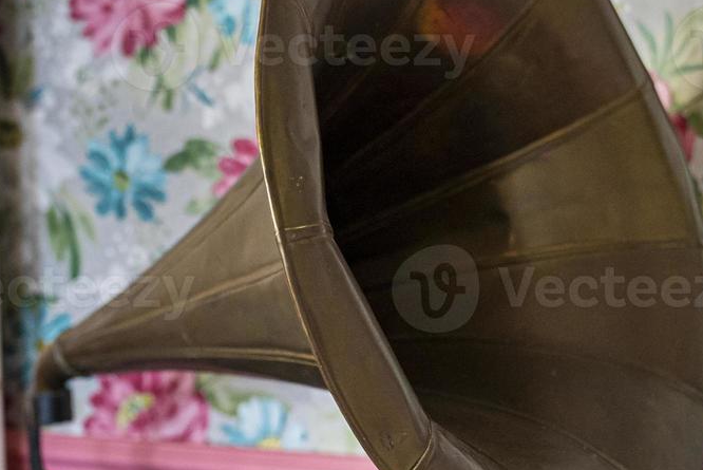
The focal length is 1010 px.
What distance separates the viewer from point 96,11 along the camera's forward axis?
146cm

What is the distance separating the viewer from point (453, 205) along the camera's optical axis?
1.03m

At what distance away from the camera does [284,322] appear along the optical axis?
0.84 metres

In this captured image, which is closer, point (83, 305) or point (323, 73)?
point (323, 73)

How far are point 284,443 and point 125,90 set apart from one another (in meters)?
0.55

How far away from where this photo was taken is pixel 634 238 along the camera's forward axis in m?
0.98

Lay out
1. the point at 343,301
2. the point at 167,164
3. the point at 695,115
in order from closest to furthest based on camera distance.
the point at 343,301
the point at 695,115
the point at 167,164

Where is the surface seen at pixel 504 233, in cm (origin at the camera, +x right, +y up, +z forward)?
(15, 0, 101)

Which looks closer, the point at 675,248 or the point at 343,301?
the point at 343,301

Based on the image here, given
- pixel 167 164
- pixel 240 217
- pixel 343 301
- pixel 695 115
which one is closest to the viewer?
pixel 343 301

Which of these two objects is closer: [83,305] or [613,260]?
[613,260]

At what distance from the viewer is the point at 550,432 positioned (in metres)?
0.92

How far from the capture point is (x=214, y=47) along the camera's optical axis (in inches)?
53.8

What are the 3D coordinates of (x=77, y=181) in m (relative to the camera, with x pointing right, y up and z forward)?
(-0.40, 0.08, 1.46)

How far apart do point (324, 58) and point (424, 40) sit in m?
0.11

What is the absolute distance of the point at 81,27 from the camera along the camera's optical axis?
57.9 inches

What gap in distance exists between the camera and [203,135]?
1.37m

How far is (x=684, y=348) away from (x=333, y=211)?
1.16ft

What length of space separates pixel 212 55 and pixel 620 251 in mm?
637

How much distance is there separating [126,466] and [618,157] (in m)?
0.80

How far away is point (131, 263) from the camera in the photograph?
1421 mm

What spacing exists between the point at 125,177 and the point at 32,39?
283mm

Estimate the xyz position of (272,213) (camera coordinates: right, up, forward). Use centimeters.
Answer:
(-5, 1, 67)
